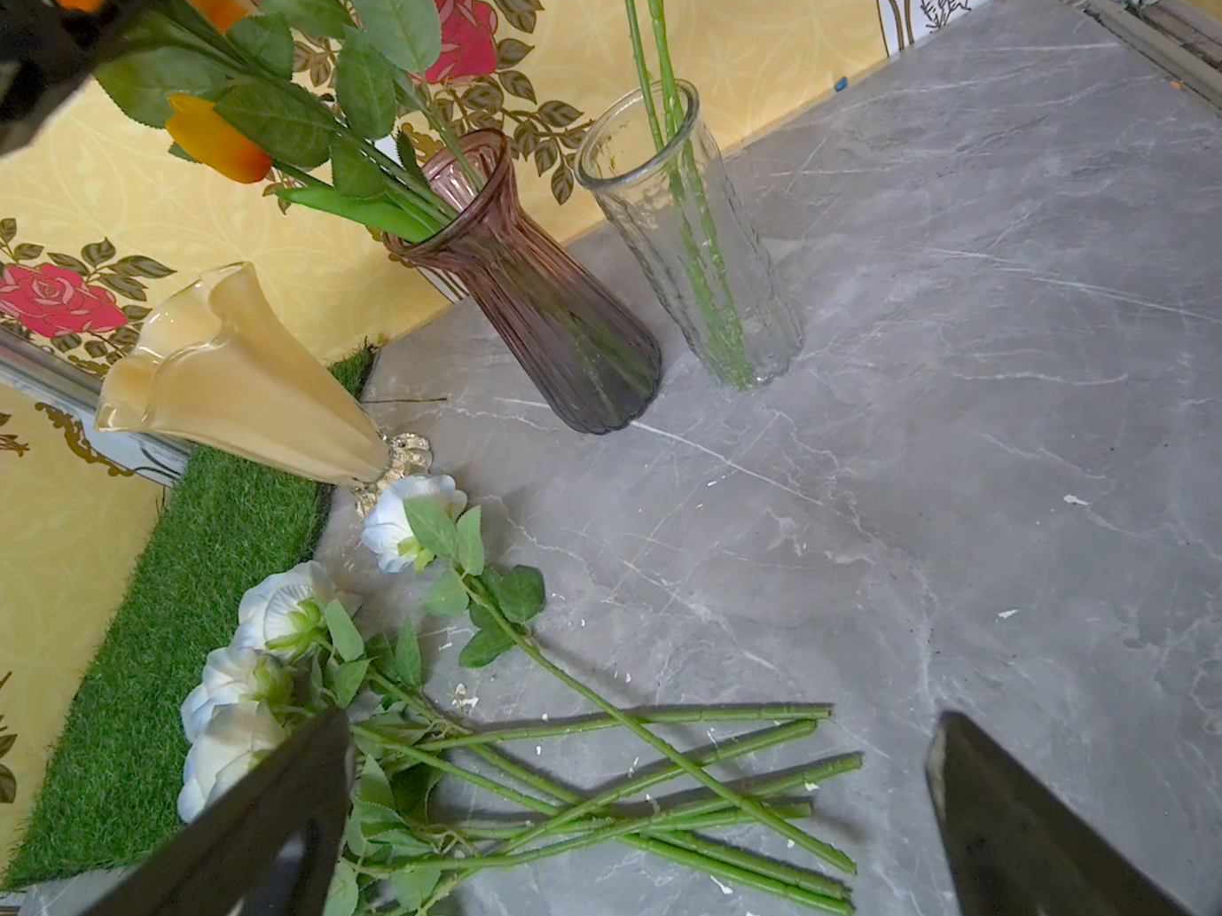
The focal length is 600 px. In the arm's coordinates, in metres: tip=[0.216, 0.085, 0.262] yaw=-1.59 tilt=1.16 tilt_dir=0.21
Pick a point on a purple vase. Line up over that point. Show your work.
Purple vase: at (541, 306)
Going straight down, the gripper lands at: (889, 833)
Gap right in the picture ≈ -0.139 m
Gap up in the picture ≈ 0.269 m
Picture right, in the arm's axes = (cos(yaw), sin(yaw)) = (cos(-1.59), sin(-1.59)) = (-0.019, -1.000)
Picture up, in the arm's axes = (-sin(yaw), cos(yaw)) = (1.000, -0.019)
Move = gap right × picture right + gap up × picture up = -0.139 × (-0.019, -1.000) + 0.269 × (1.000, -0.019) = (0.272, 0.134) m
New position = tip + move = (0.216, 0.085) + (0.272, 0.134) = (0.488, 0.219) m
Distance to move = √(0.272² + 0.134²) = 0.303 m
Lined up already (within 0.02 m)? 0.303 ≥ 0.02, so no
